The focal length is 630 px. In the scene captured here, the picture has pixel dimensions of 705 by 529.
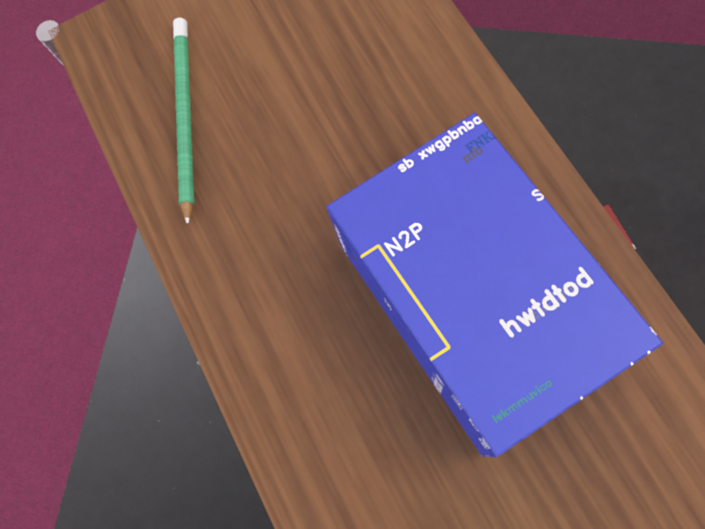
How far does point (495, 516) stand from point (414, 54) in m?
0.26

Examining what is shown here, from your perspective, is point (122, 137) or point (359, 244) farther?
point (122, 137)

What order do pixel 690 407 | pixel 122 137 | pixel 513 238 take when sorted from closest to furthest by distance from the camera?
pixel 513 238 < pixel 690 407 < pixel 122 137

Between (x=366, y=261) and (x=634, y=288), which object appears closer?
(x=366, y=261)

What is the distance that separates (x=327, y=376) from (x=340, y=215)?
91 millimetres

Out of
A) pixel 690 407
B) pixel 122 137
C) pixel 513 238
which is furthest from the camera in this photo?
pixel 122 137

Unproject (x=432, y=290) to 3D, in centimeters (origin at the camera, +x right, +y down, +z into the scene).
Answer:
(3.4, 1.1, 27.2)

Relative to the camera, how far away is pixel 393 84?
1.226 feet

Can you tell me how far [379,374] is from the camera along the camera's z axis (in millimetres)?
326

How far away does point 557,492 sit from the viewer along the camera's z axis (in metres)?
0.30

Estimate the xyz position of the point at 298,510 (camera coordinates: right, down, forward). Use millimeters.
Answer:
(-27, 121, 311)

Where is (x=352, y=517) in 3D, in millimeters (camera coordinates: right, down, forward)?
(0, 123, 308)

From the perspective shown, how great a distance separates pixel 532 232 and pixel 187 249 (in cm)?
19.1

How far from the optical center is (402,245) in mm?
279

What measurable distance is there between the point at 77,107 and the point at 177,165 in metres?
1.75

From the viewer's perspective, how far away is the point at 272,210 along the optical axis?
35.8cm

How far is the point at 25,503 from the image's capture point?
62.43 inches

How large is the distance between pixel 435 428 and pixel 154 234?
190 millimetres

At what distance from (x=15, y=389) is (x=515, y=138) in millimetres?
1695

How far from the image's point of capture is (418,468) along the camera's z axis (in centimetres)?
31.1

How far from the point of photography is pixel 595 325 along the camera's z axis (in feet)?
0.85

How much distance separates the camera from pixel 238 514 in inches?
35.42
